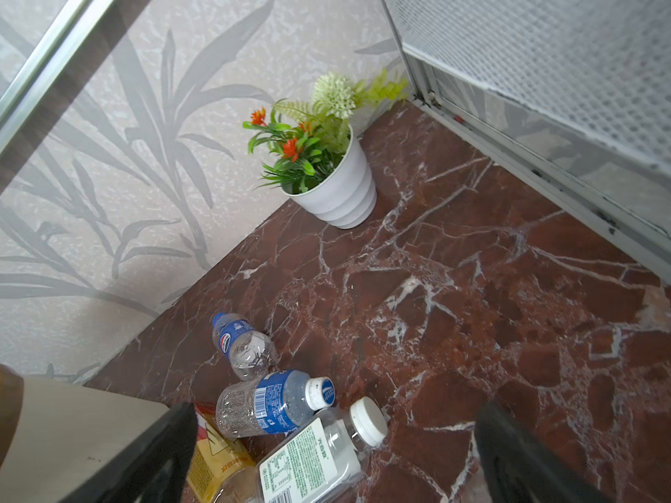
### Between the spot at (254,73) and the spot at (570,339), which is further from where the shot was taken?
A. the spot at (254,73)
B. the spot at (570,339)
A

### In terms of distance from the camera, does the spot at (97,412) exceed the spot at (217,176)?
A. No
B. Yes
A

### How far do you reckon the spot at (217,176) is from the spot at (51,415)?
A. 26.6cm
B. 41.7cm
B

### Of the spot at (499,168) and the spot at (435,123), which sits deeper in the scene?
A. the spot at (435,123)
B. the spot at (499,168)
A

### Find the depth of the spot at (51,415).
A. 23.2cm
B. 15.3cm
C. 35.1cm
C

### How much distance lies between the spot at (254,73) and the spot at (570,339), point to point?
A. 33.9cm
B. 86.3cm
C. 54.1cm
D. 21.3cm
C

